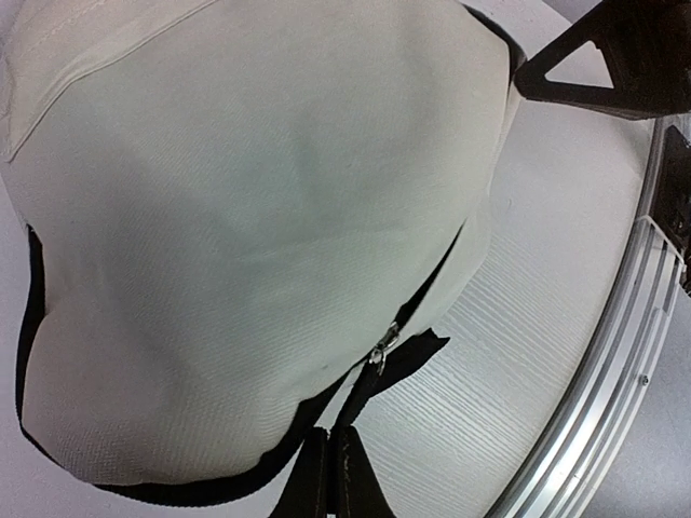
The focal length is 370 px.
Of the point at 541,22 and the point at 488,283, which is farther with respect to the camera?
the point at 541,22

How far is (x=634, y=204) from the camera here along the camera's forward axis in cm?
33.8

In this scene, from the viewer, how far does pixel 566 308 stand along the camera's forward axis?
296 millimetres

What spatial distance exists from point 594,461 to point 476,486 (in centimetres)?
13.0

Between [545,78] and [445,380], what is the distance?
22.5 centimetres

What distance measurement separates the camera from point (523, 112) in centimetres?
34.5

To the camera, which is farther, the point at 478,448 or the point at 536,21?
the point at 536,21

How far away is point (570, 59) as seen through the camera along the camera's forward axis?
0.38 meters

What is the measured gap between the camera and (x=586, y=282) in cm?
30.5

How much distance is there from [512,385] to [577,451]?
0.341ft

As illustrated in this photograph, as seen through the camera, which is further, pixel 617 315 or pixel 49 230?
pixel 617 315

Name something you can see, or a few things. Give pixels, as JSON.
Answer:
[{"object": "metal slider", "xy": [380, 351]}, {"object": "black zipper pull strap", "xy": [362, 394]}]

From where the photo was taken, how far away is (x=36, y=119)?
21.3 centimetres

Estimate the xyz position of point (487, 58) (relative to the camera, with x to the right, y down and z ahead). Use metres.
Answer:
(0.077, -0.098, 0.159)

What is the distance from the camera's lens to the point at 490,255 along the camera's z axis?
300 mm

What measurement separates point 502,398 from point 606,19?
0.28 m

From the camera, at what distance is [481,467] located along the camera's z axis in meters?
0.26

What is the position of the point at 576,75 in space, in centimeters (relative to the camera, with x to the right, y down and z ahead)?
(31.7, -23.5, 37.6)
